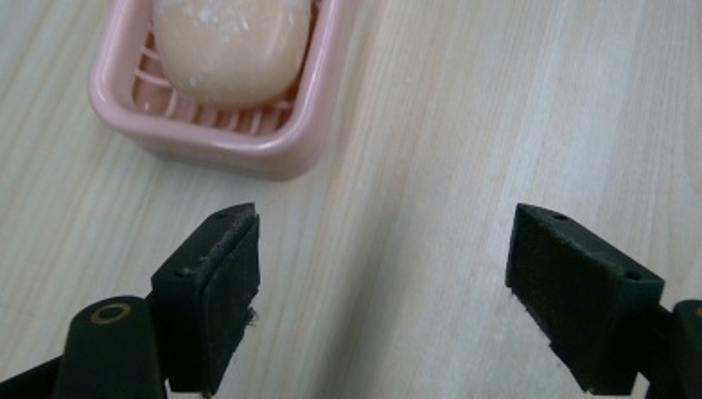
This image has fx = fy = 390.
Depth estimate for the pink slotted soap dish located at (239, 146), please.
A) 32.5 centimeters
B) 13.7 centimeters
C) 21.1 centimeters
-> B)
Depth estimate for the point at (372, 290), please.
A) 9.0 centimeters
B) 15.9 centimeters
-> B)
Depth estimate for the point at (191, 223), please.
A) 16.4 centimeters
B) 31.9 centimeters
C) 8.4 centimeters
-> A)
Depth estimate for the point at (140, 83), please.
A) 8.6 centimeters
B) 15.5 centimeters
-> B)
Depth estimate for the point at (494, 121), please.
A) 17.1 centimeters
B) 25.3 centimeters
-> A)
Depth estimate for the point at (45, 56), please.
A) 10.4 centimeters
B) 3.5 centimeters
C) 6.0 centimeters
D) 17.8 centimeters
-> D)
Distance of the point at (200, 340) from the lens?
A) 6.8 centimeters
B) 3.5 centimeters
-> A)
